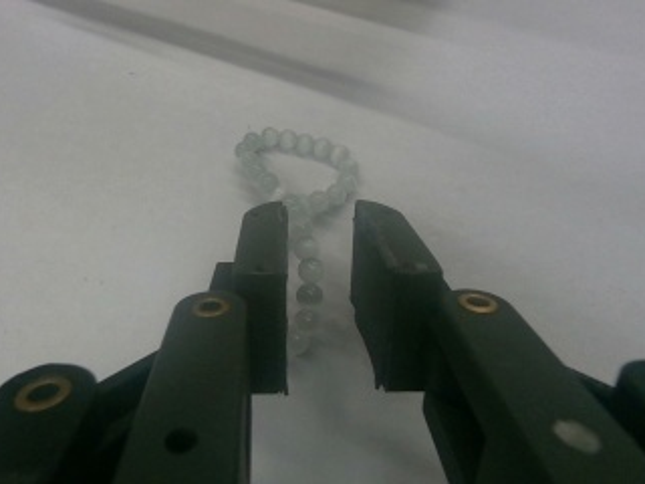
What distance separates the spot at pixel (577, 152) from the camera? Use a full sentence.
=> From the look of it, the spot at pixel (577, 152) is 13.7 centimeters from the camera.
Camera-wise, the spot at pixel (279, 107) or the spot at pixel (521, 309), which is closer? Use a full sentence.
=> Comparing the spot at pixel (279, 107) and the spot at pixel (521, 309), the smaller distance from the camera belongs to the spot at pixel (521, 309).
Which one is closer up, the spot at pixel (321, 313) or the spot at pixel (242, 75)? Use a full sentence.
=> In the depth comparison of the spot at pixel (321, 313) and the spot at pixel (242, 75), the closer one is the spot at pixel (321, 313).
How far is the spot at pixel (577, 152) located from the spot at pixel (321, 313)? Use a full sentence.
=> Going straight from the spot at pixel (577, 152) to the spot at pixel (321, 313) covers 9.3 centimeters.
How far away does the spot at pixel (482, 97) sit from the point where this was shot? Use a full sentence.
=> Measured from the camera, the spot at pixel (482, 97) is 14.7 centimeters away.
Determine the distance from the spot at pixel (279, 107) to the spot at pixel (242, 75). Use a full sentence.
=> Between the spot at pixel (279, 107) and the spot at pixel (242, 75), the distance is 2.1 centimeters.
what depth is the spot at pixel (325, 128) at
Use a full sentence.
=> The estimated depth of the spot at pixel (325, 128) from the camera is 14.3 centimeters.
